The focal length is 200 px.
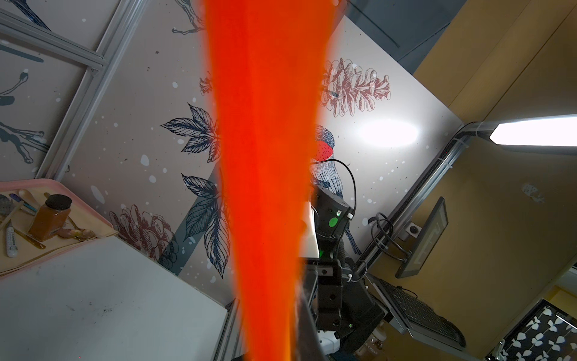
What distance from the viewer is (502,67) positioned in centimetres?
71.8

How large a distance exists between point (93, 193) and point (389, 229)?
1006 millimetres

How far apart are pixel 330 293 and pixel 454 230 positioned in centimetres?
79.8

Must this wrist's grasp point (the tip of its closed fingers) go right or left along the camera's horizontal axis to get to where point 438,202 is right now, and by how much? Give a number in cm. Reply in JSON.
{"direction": "right", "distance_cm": 38.6}

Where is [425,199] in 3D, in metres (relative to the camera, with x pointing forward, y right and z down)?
(0.707, 0.483, 0.077)

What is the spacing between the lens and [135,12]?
59.0cm

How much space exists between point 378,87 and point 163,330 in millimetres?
884

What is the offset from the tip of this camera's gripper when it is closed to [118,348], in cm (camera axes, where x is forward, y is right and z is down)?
(34.4, -36.8, 30.0)

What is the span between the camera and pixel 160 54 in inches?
24.40

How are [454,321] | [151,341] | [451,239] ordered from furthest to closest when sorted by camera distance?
[454,321] > [451,239] > [151,341]

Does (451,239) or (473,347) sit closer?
(451,239)

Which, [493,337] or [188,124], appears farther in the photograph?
[493,337]

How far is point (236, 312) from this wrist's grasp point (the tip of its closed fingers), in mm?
746

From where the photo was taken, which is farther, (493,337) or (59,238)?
(493,337)

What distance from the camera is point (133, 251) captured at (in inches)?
25.61

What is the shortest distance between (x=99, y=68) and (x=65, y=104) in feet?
0.541

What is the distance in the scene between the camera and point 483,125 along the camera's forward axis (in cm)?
57.6

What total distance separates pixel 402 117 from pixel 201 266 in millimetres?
841

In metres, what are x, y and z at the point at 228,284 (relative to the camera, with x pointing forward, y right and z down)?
(0.750, -0.217, 0.374)

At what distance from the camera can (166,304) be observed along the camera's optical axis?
0.579 m

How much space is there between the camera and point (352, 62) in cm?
62.6

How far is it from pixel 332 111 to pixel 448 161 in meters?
0.396

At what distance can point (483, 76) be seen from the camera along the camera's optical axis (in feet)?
2.404

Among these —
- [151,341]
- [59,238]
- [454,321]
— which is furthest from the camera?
[454,321]

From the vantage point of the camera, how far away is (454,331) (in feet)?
2.300

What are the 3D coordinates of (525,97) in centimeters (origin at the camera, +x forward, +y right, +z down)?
(70.9, 83.8, -26.0)

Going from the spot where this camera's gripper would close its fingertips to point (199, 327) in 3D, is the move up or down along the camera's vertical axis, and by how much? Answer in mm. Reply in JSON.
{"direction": "down", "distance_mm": 358}
